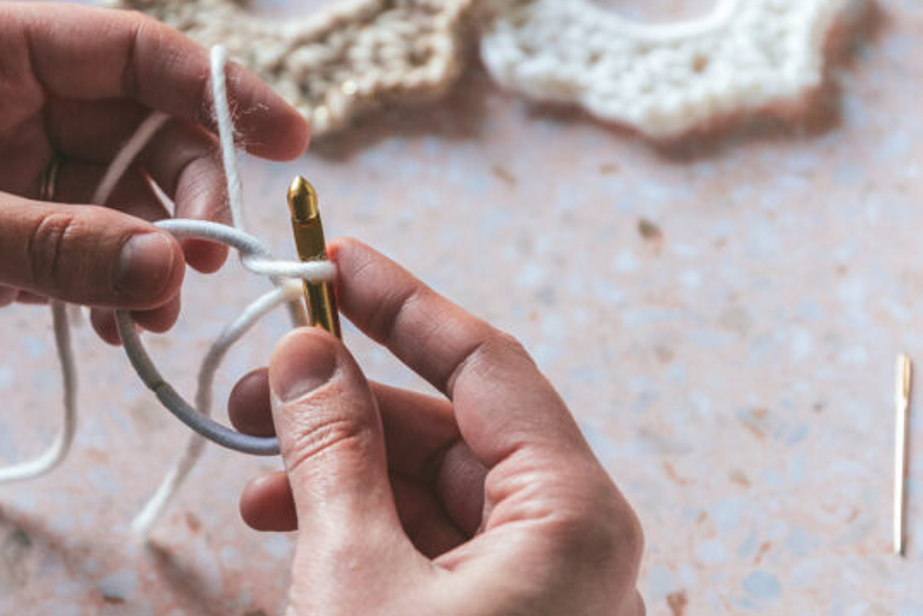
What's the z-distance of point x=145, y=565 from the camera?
533 mm

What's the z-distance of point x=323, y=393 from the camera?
457 mm

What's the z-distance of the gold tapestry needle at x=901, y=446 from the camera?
549 mm

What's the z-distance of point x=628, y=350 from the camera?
566 mm

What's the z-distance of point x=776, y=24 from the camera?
614 mm

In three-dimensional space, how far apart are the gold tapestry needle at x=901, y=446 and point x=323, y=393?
170 mm

